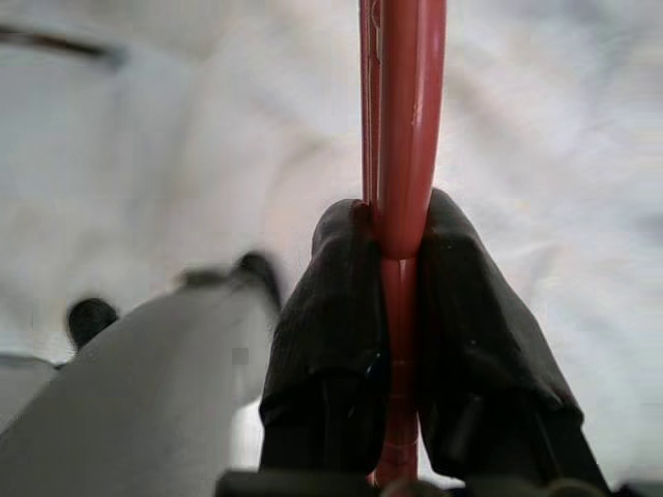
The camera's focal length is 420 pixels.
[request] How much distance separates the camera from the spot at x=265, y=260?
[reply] 610mm
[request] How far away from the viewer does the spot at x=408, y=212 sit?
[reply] 67mm
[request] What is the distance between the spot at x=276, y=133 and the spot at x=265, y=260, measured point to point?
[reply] 184mm
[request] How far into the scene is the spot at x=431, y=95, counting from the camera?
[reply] 62mm
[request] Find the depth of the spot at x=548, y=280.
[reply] 619mm
